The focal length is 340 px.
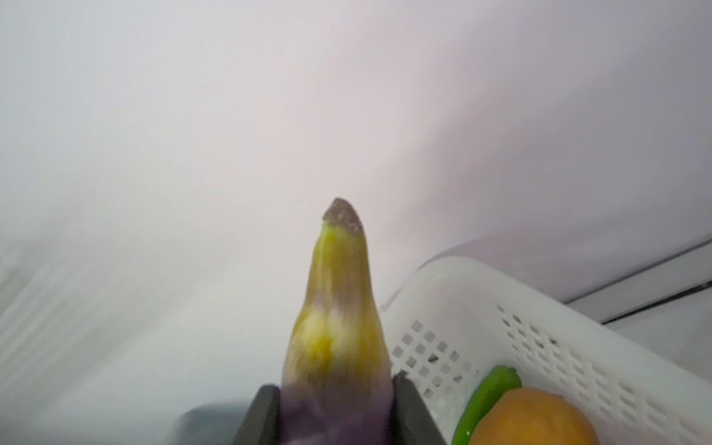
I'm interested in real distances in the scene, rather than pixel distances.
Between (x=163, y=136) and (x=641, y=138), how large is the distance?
0.818ft

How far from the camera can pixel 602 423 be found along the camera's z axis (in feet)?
0.64

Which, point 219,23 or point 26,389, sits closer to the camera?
point 219,23

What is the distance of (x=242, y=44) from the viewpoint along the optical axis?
0.14 meters

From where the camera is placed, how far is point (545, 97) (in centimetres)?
17.0

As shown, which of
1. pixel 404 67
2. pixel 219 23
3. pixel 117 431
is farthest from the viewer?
pixel 117 431

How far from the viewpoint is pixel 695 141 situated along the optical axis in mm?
197

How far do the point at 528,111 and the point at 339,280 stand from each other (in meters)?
0.14

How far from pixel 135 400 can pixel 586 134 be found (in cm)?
43.9

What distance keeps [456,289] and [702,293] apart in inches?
5.76

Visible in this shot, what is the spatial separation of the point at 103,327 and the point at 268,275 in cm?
14.6

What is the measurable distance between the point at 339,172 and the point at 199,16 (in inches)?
3.66

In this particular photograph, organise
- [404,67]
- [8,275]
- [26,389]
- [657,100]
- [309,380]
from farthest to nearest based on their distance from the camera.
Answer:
[26,389]
[8,275]
[657,100]
[404,67]
[309,380]

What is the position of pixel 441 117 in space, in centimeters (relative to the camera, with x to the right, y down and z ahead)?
(4.2, -4.9, 17.1)

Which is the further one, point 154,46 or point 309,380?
point 154,46

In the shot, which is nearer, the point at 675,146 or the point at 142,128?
the point at 142,128

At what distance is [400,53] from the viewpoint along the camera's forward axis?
0.485ft

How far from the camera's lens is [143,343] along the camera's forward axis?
0.28 meters

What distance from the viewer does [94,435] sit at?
39.8 cm

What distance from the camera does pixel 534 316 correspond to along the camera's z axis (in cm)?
18.9

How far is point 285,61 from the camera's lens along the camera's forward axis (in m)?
0.14

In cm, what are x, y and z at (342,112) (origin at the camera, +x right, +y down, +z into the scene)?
(-0.7, -5.0, 16.3)

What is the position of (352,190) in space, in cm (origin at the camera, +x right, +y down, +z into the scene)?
(-0.3, -1.7, 19.5)
